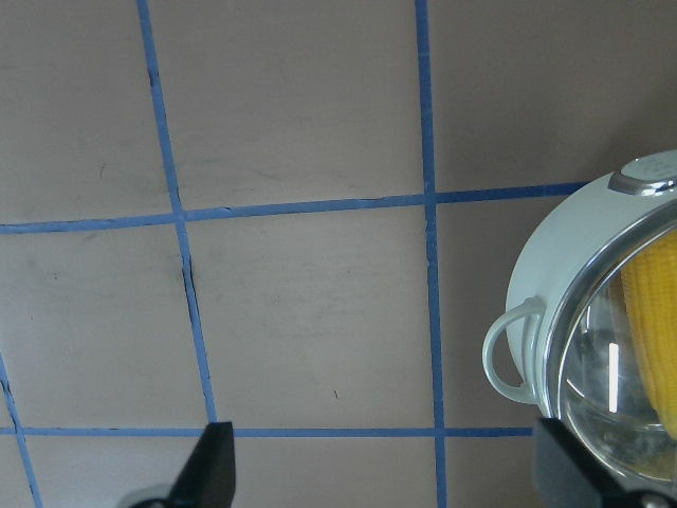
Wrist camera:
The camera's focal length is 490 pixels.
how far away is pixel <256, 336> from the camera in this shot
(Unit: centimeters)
49.5
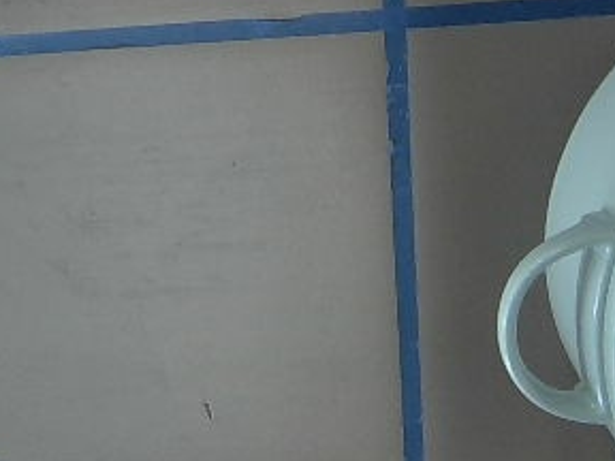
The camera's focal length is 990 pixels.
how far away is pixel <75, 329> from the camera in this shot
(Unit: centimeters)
50.3
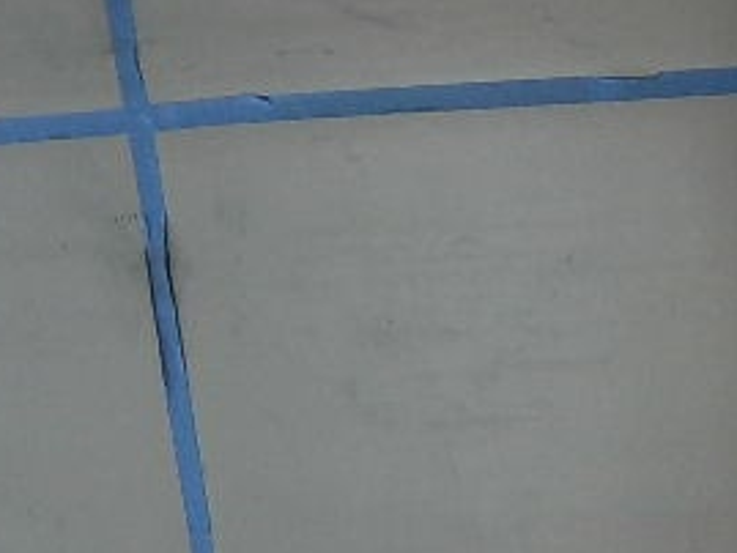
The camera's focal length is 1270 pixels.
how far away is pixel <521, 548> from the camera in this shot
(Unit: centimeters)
50.9
